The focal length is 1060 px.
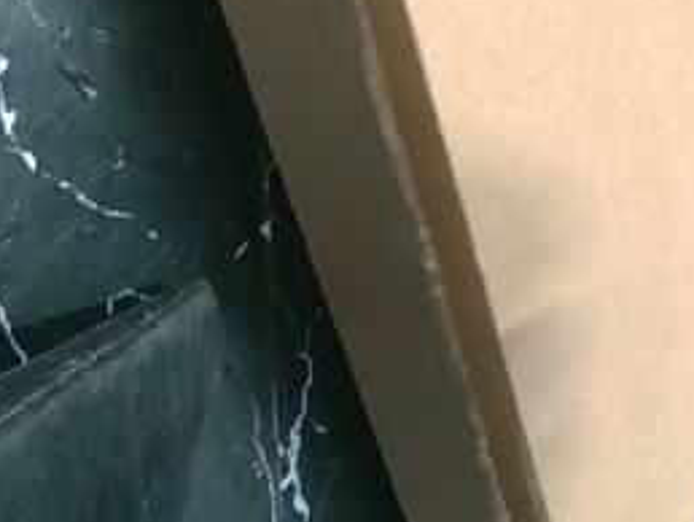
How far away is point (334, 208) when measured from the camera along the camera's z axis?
0.15 m

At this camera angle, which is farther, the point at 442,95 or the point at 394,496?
the point at 394,496

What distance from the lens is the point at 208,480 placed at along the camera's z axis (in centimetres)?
16.5

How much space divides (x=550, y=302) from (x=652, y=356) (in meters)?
0.04

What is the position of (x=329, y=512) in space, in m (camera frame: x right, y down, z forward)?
(-0.002, 0.042, 0.185)

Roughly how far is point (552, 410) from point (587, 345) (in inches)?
0.54

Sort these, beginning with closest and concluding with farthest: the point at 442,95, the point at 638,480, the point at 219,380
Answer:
the point at 442,95 < the point at 219,380 < the point at 638,480

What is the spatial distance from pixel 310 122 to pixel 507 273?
0.04 meters

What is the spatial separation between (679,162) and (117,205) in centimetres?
10.2

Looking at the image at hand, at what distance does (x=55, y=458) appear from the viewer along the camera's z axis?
109 millimetres

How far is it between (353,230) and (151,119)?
32 millimetres

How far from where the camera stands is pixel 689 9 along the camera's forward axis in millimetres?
189

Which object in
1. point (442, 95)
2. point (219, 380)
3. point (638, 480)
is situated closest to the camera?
point (442, 95)

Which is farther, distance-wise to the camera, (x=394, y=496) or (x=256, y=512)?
(x=394, y=496)

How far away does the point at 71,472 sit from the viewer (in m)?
0.11

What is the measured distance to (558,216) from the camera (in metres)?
0.16

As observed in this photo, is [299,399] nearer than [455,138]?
No

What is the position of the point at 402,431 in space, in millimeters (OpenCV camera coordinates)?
(9, 27, 173)

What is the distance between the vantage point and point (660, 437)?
0.638 feet

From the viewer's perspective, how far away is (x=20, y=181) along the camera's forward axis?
0.451ft

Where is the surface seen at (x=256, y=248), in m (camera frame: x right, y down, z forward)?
(-0.013, -0.002, 0.166)

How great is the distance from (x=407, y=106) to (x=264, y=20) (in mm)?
24

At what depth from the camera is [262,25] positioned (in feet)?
0.48
